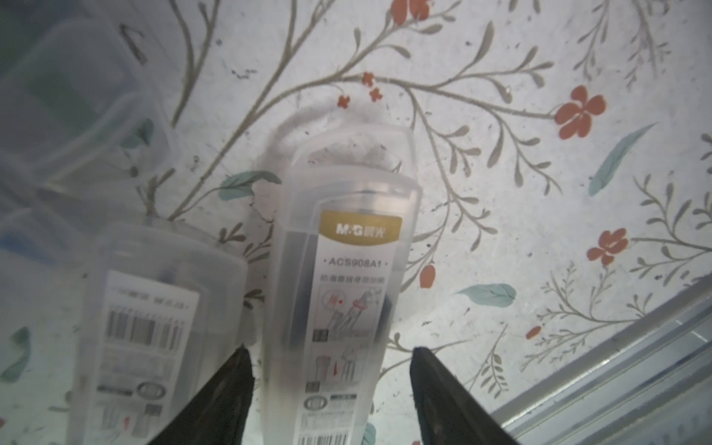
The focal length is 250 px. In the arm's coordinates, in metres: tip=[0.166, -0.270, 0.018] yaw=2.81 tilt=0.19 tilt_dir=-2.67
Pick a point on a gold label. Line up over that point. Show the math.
Gold label: at (359, 229)
Spot straight below the gripper: (339, 360)
Error right in the picture: about 0.006 m
Error up in the picture: about 0.051 m
Picture right, in the arm's axes = (cos(yaw), sin(yaw)) = (cos(2.81), sin(2.81)) = (-0.946, 0.326)
Picture up, in the arm's axes = (-sin(yaw), cos(yaw)) = (-0.326, -0.946)
Move = error right * picture right + error up * picture up = 0.006 * (-0.946, 0.326) + 0.051 * (-0.326, -0.946) = (-0.022, -0.046) m
Target = tip + move = (0.166, -0.270) + (-0.022, -0.046) = (0.144, -0.316) m
Distance to move = sqrt((-0.022)^2 + (-0.046)^2) = 0.051 m
Lined up before the move (within 0.02 m)? 0.051 >= 0.02, so no
